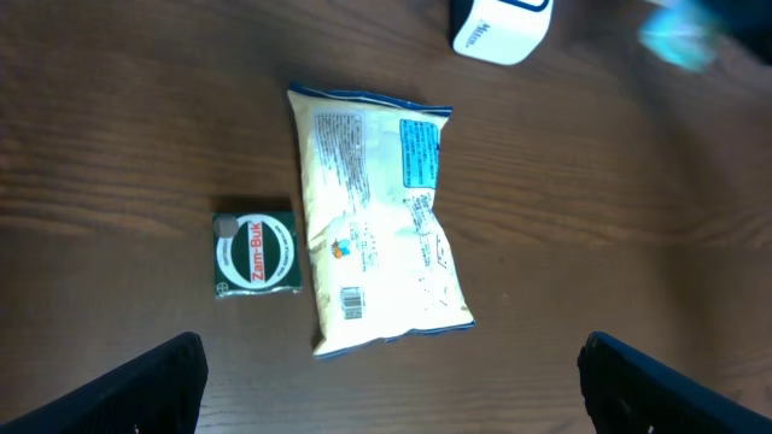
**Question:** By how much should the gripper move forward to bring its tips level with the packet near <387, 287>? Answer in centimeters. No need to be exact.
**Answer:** 18 cm

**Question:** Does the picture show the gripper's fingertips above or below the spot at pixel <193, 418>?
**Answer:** above

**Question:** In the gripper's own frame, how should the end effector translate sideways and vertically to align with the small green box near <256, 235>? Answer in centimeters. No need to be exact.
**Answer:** 10 cm left; 7 cm down

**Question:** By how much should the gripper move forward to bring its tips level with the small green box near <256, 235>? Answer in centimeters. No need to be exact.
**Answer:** 19 cm

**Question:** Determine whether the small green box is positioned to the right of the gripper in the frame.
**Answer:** no

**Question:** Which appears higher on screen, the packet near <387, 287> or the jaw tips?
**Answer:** the packet near <387, 287>

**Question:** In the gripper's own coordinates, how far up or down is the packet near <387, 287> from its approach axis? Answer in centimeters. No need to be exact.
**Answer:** 11 cm down

